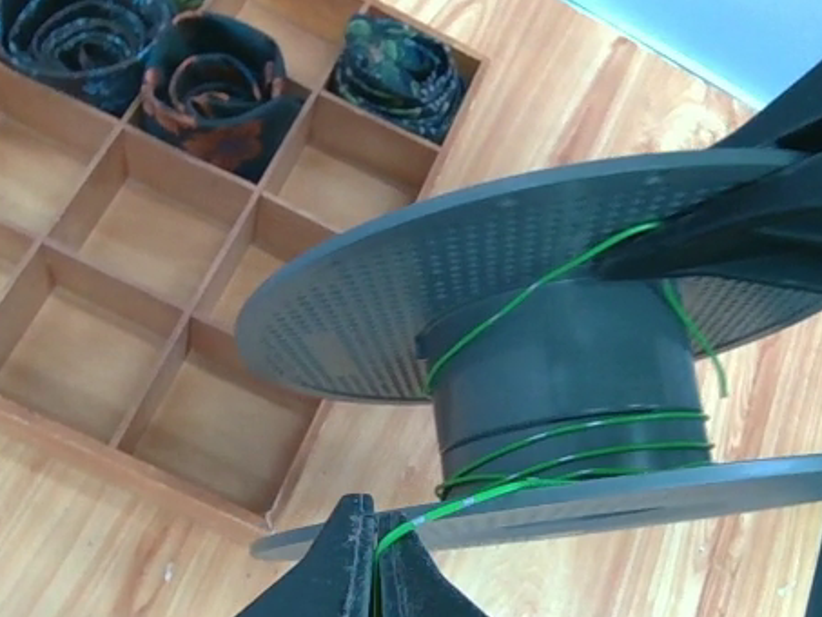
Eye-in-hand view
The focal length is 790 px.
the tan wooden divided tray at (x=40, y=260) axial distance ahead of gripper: 9.5 inches
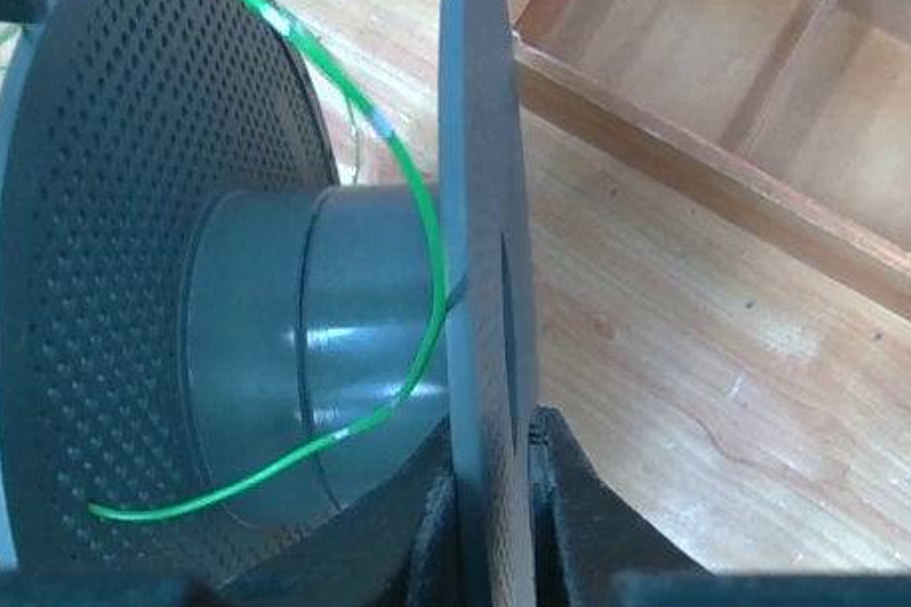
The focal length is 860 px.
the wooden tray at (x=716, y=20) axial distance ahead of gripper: 8.0 inches
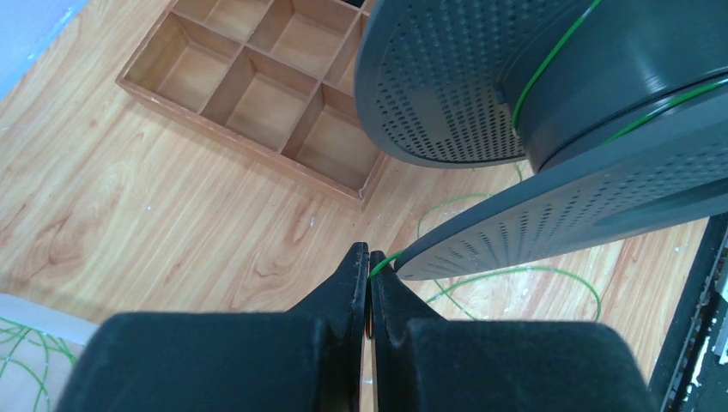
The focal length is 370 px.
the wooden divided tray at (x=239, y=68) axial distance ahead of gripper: 10.1 inches
